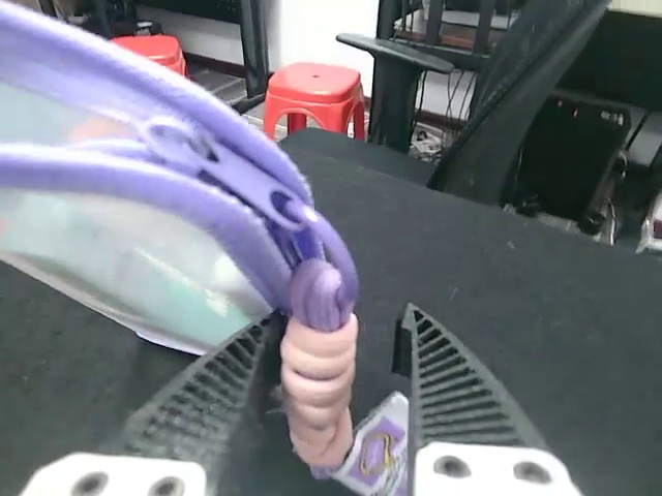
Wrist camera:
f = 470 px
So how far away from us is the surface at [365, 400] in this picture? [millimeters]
The depth is 238 mm.
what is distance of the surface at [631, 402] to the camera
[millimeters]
Its depth is about 231 mm.
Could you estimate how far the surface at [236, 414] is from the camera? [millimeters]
89 mm, roughly.
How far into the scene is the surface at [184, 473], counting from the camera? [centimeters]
Roughly 7.3 cm.
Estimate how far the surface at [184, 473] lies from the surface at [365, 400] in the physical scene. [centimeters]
Close to 17.6 cm.
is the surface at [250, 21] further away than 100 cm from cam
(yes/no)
Yes.
